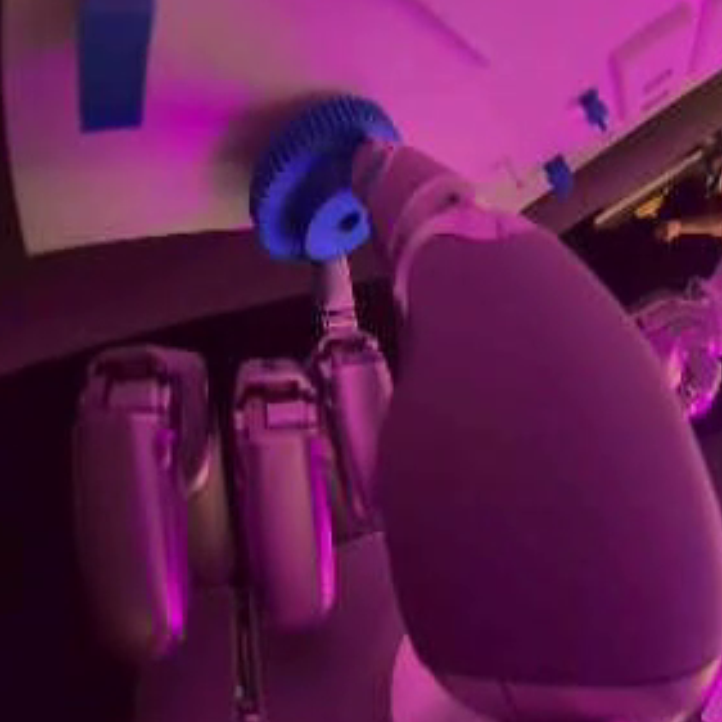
Range to point (206, 106), in meters?
Answer: 0.086
what is distance between point (206, 106) and point (314, 127)
I need it in meters.
Answer: 0.034
Quick one: depth of point (314, 127), in meters?
Answer: 0.099
i need the depth for point (265, 181)
I need it in meters.
Answer: 0.107
Camera-to-point (551, 37) range, in meters?
Answer: 0.098
